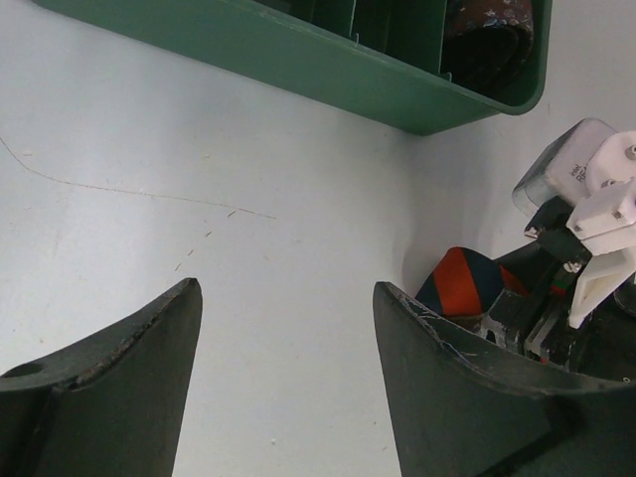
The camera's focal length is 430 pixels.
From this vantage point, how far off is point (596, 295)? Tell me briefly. 190 mm from the camera.
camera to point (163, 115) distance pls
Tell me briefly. Depth: 248 mm.
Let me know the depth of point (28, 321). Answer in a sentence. I'd say 212 mm.
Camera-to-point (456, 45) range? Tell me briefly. Close to 271 mm.
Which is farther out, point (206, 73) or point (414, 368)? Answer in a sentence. Point (206, 73) is more distant.
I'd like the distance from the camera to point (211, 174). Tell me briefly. 258 mm from the camera.
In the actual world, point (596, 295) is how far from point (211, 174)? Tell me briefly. Approximately 207 mm.
